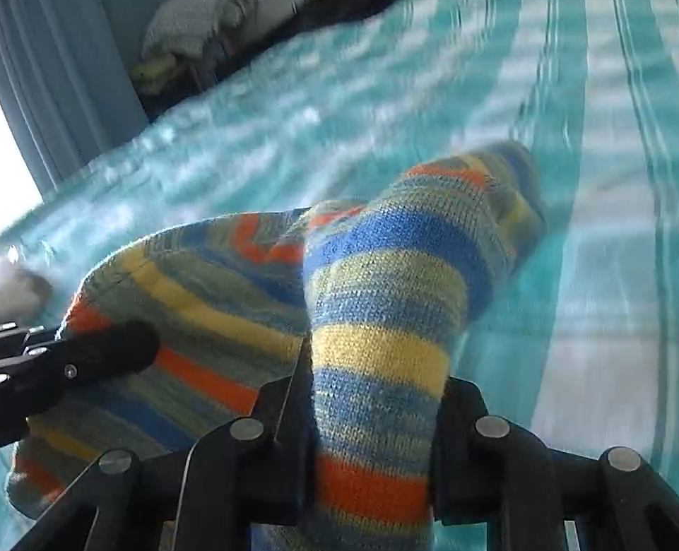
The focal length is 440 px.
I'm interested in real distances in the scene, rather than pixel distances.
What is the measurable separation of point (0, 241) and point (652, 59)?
4.540ft

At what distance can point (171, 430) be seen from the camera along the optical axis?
12.2 centimetres

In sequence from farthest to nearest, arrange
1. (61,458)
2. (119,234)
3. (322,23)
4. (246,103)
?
1. (322,23)
2. (246,103)
3. (119,234)
4. (61,458)

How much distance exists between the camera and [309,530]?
0.07m

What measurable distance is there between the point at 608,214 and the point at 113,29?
2151 millimetres

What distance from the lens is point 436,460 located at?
73mm

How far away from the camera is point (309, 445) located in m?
0.08

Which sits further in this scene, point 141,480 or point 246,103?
point 246,103

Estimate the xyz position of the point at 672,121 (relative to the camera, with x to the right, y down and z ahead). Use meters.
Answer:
(0.417, -0.184, 0.402)

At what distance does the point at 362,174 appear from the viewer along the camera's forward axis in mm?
492

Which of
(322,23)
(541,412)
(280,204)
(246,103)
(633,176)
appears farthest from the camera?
(322,23)

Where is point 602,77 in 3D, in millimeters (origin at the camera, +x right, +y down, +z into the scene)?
(424, -313, 554)

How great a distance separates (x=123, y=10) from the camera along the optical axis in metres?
1.62

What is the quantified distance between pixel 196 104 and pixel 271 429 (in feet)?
4.24

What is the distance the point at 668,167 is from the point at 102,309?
455 millimetres

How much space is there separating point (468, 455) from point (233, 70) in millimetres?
1946

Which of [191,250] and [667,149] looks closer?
[191,250]

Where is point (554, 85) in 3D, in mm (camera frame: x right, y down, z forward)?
(340, -295, 578)

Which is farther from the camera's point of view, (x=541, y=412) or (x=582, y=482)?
(x=541, y=412)

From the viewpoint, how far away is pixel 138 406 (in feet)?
0.41

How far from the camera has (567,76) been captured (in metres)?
0.59

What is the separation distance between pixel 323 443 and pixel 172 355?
0.259ft

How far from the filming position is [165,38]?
1719 mm
